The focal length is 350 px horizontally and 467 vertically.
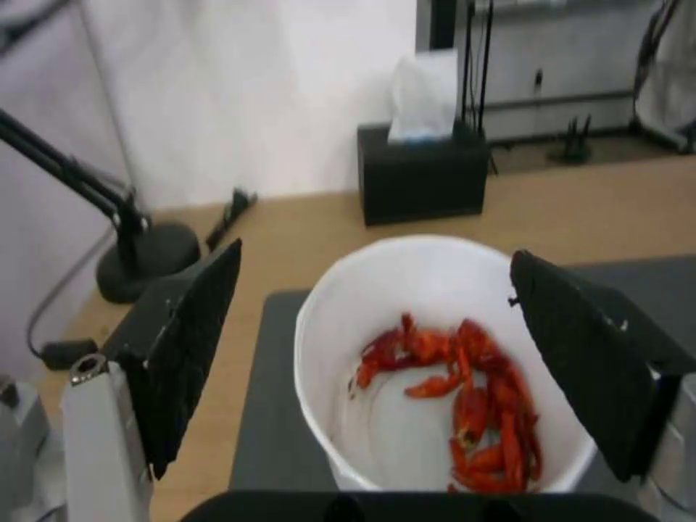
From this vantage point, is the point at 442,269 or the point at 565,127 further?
the point at 565,127

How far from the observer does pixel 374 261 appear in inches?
14.18

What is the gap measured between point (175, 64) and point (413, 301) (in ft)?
1.69

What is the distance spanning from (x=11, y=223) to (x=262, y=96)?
51.9cm

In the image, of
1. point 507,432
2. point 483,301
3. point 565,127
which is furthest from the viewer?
point 565,127

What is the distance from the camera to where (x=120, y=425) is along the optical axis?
0.07 m

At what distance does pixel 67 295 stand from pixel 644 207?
1.06 metres

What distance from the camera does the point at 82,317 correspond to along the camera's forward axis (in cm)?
47.9

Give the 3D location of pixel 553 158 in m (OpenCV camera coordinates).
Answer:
(1.608, -0.611, 2.779)

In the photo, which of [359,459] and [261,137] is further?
[261,137]

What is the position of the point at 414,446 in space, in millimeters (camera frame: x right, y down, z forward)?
(59, 125, 319)

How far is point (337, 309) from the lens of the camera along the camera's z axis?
0.35 metres

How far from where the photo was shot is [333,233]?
595mm

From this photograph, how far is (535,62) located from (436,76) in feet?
10.00

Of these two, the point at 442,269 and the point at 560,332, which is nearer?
the point at 560,332

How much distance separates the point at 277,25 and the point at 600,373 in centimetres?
62.0

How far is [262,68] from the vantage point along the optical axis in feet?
2.00

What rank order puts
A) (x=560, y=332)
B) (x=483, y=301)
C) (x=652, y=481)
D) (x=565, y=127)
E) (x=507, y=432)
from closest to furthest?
(x=652, y=481) < (x=560, y=332) < (x=507, y=432) < (x=483, y=301) < (x=565, y=127)

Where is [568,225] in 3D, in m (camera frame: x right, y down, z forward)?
(0.345, -0.043, 0.557)

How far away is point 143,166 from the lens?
0.67m

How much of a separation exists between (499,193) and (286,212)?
38.9cm

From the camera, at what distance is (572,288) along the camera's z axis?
0.300 feet

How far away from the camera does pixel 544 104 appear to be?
311.3cm
